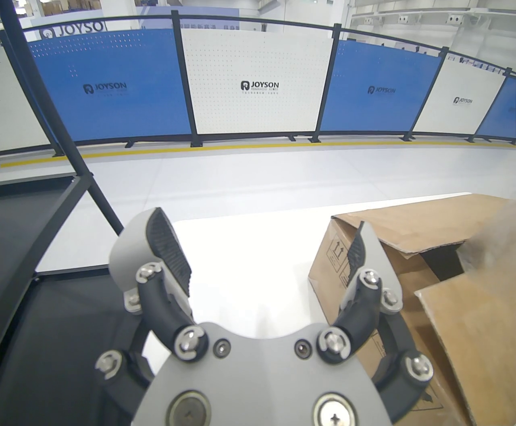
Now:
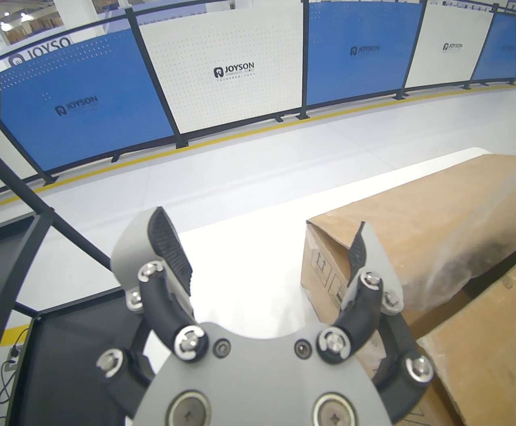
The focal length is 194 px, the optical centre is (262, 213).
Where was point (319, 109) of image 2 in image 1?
[331, 137]
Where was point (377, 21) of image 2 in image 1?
[397, 67]
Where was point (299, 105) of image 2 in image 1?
[313, 129]
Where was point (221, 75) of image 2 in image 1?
[246, 88]
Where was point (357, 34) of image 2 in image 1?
[377, 75]
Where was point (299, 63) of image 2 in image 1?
[320, 92]
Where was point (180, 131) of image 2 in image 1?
[198, 132]
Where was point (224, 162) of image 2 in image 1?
[234, 168]
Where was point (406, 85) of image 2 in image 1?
[414, 129]
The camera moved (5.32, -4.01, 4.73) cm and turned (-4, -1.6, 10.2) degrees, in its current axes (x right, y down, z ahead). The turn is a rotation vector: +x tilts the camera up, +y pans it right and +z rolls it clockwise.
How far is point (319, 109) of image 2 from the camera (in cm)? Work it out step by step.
Match in image 1: (331, 137)
Lens distortion: small
With the camera's turn undone = (331, 137) rotated by (4, 1.6, -10.2) degrees = (323, 108)
Disparity in x = 323 − 319 = 4 px, too small to triangulate
Depth ≈ 242.9 cm
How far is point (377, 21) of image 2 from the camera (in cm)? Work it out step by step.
Match in image 1: (397, 67)
Lens distortion: too large to triangulate
Depth ≈ 183.2 cm
